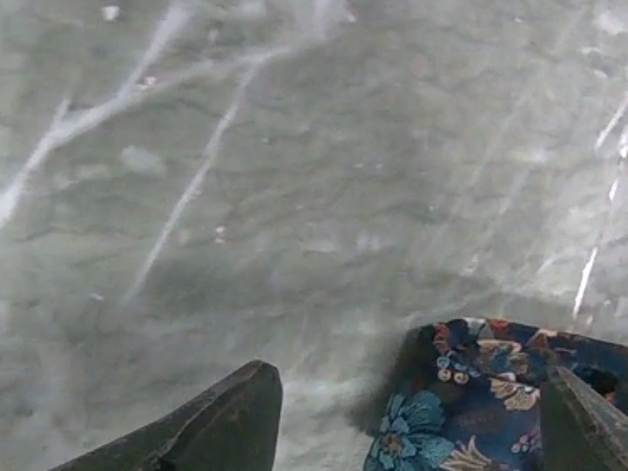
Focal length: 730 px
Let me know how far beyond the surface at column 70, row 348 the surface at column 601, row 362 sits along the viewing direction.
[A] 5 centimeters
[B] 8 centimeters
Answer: [A]
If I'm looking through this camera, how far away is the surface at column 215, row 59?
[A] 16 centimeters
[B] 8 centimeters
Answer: [A]
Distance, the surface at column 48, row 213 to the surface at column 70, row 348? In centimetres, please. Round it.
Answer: 3 centimeters.
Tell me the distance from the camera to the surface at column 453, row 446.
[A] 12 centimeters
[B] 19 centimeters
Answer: [B]
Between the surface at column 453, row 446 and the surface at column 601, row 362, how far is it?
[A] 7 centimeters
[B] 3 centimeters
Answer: [A]
